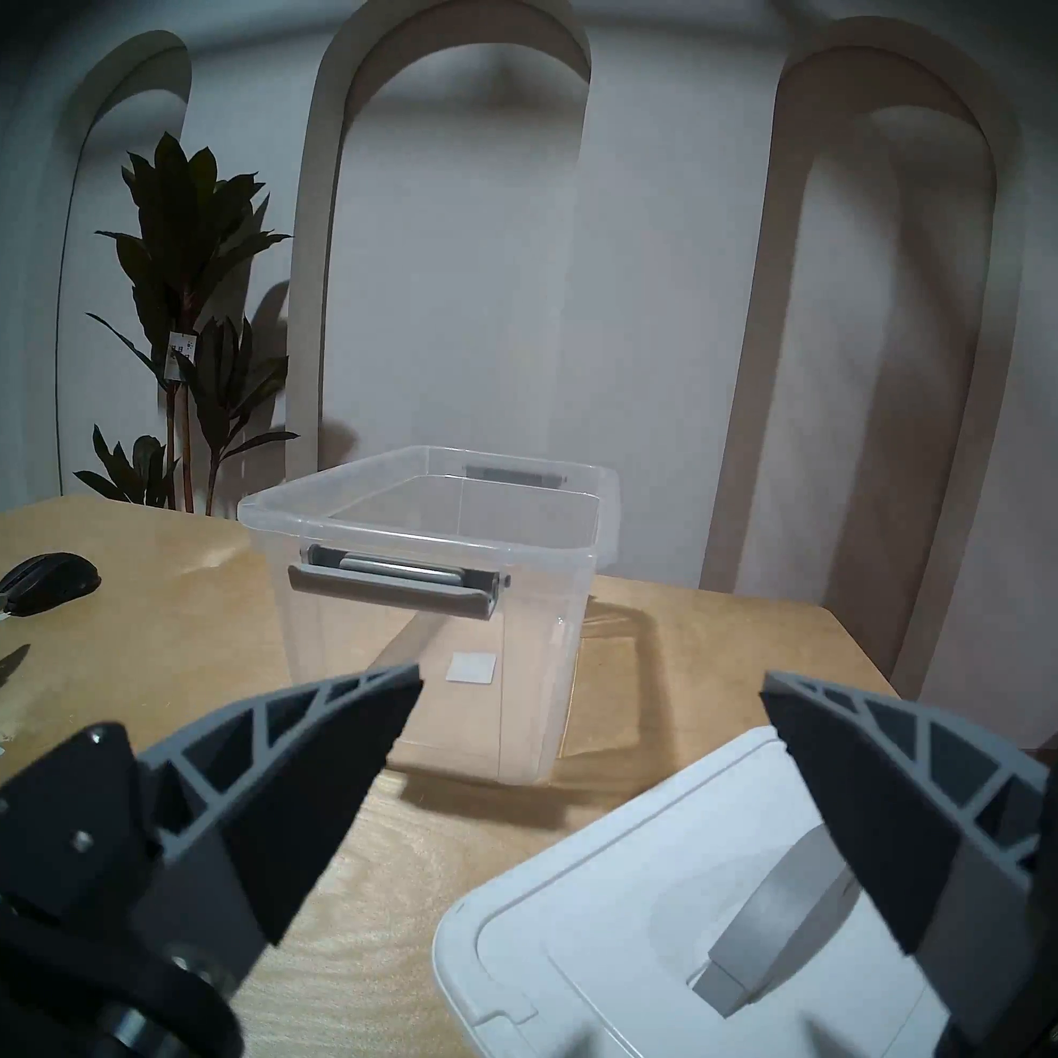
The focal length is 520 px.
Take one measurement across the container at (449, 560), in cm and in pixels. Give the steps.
Physical size ≈ 16.5 cm
Opposite edges: (274, 590), (580, 628)
Size in the image = √((580 − 274)² + (628 − 590)²) = 308 px
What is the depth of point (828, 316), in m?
1.54
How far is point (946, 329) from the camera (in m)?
1.52
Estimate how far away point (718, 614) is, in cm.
60.5
